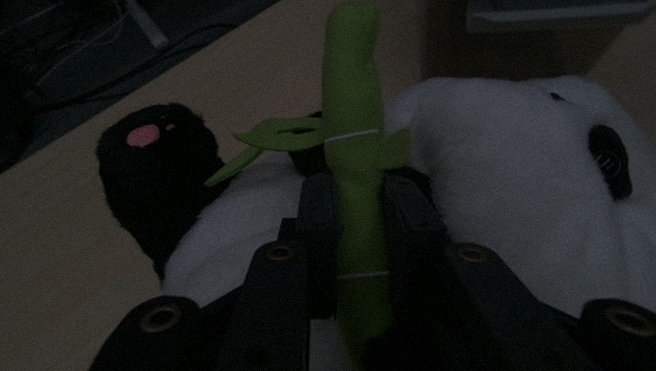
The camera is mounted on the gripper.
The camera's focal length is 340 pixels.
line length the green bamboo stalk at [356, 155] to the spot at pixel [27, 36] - 93.4 inches
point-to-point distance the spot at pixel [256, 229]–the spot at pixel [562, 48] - 9.8 inches
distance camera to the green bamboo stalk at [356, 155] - 3.7 inches
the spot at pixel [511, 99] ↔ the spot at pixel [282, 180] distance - 2.9 inches
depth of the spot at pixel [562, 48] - 9.0 inches
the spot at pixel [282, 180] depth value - 4.5 inches
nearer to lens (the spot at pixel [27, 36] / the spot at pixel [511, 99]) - the spot at pixel [511, 99]
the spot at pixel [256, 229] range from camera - 3.8 inches
